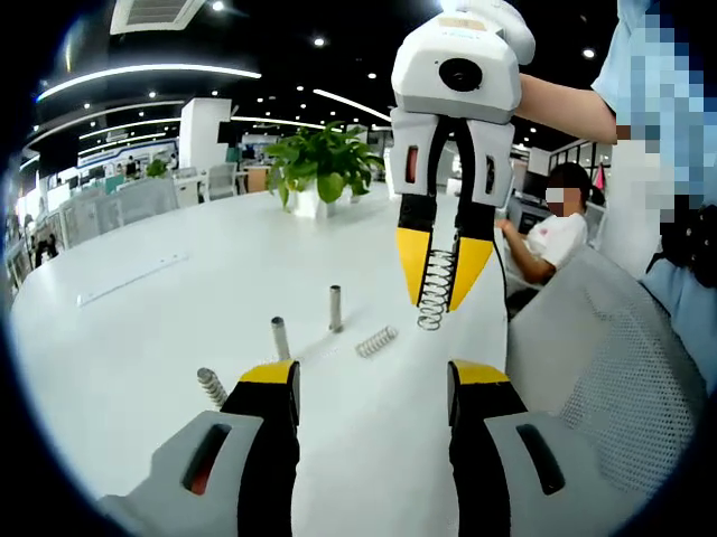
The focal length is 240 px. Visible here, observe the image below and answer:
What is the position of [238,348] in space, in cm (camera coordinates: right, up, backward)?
(-14.2, -9.5, -21.9)

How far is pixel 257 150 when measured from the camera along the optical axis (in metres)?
5.211

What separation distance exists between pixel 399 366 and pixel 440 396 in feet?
0.179

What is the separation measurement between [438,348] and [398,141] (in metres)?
0.219

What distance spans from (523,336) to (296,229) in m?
0.554

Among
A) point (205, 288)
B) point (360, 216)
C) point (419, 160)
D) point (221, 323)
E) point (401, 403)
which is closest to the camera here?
point (419, 160)

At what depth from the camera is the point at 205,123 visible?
371.9 centimetres

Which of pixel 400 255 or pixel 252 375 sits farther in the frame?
pixel 400 255

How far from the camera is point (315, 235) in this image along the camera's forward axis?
1.872 feet

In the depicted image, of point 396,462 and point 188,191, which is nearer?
point 396,462

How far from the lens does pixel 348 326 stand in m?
0.280

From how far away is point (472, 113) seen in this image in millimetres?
115

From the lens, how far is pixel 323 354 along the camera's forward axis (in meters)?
0.234

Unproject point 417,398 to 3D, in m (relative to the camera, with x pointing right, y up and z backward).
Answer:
(0.045, -0.126, -0.188)

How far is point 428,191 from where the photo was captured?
0.139m

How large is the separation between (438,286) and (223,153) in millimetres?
5961

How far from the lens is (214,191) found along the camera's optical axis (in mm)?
2545
